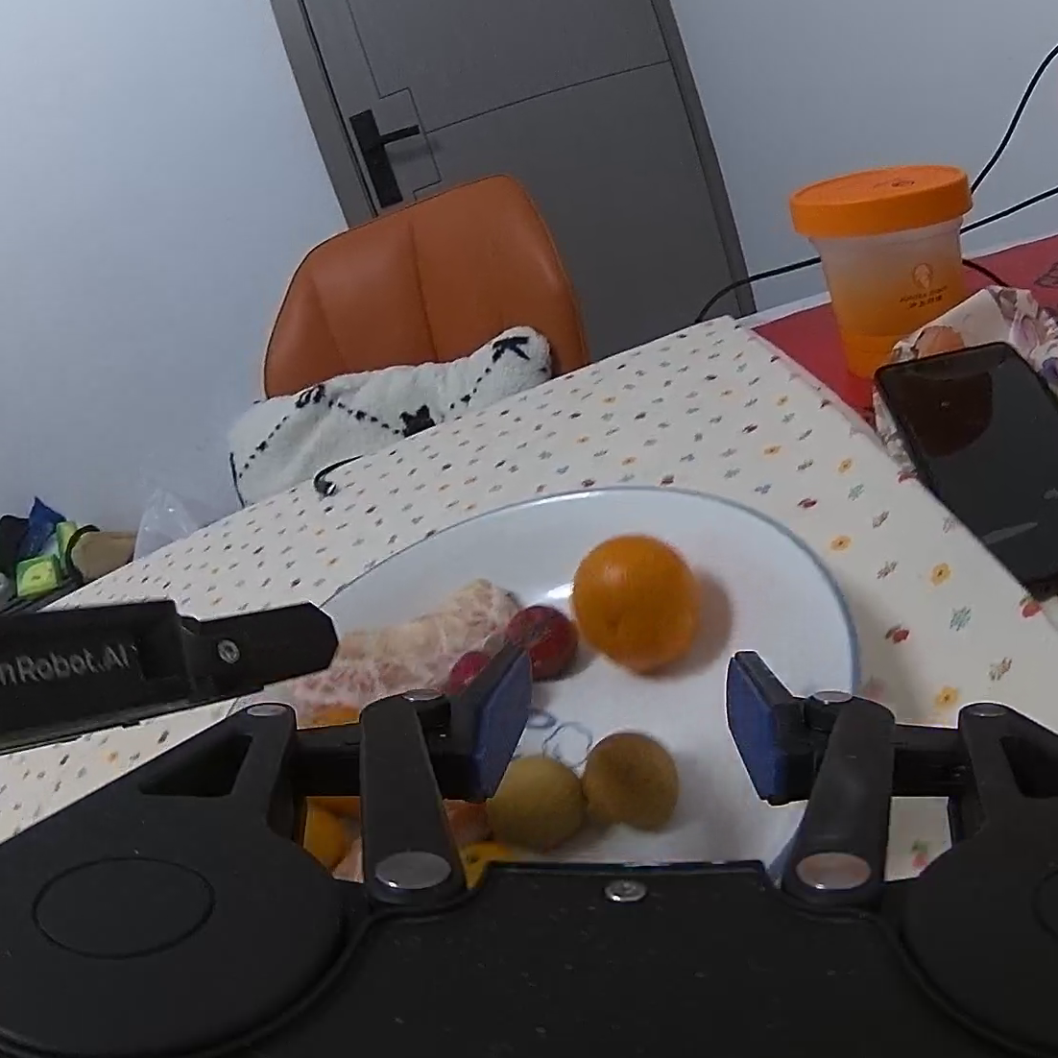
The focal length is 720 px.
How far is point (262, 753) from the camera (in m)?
0.08
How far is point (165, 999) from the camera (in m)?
0.03
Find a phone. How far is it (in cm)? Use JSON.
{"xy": [1001, 453], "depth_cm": 25.8}
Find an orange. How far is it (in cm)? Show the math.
Position in the image: (634, 588)
Endpoints: (577, 571), (695, 630)
Apparent size = √((695 - 577)² + (630 - 571)²) = 132 px
Actual size ≈ 4.1 cm
Distance = focal length · actual size / apparent size = 720 · 4.1 / 132 = 22.4 cm
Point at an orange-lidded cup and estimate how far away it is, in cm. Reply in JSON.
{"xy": [884, 232], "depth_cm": 32.8}
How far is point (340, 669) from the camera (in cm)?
23.6
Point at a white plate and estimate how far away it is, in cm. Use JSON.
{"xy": [773, 601], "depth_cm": 21.0}
